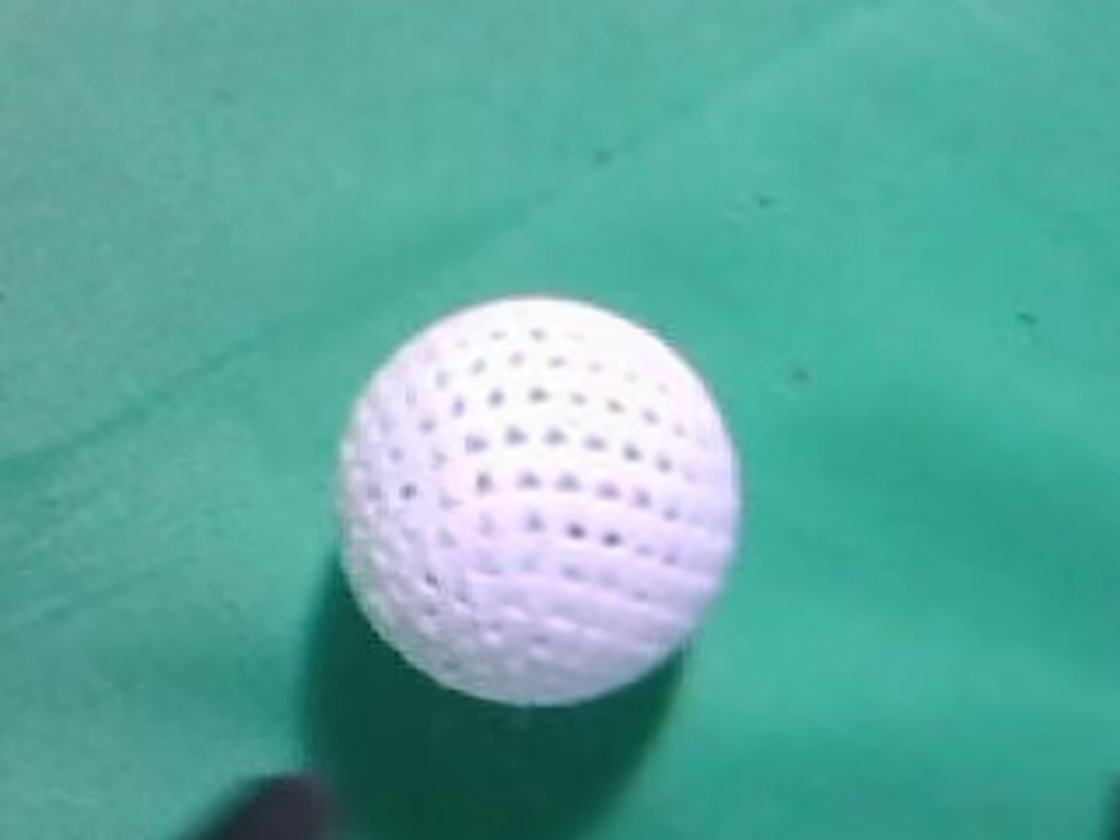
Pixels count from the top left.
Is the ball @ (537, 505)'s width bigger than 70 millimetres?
nope
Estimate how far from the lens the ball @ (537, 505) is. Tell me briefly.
From the viewpoint of this photo, the ball @ (537, 505) is 155 millimetres away.
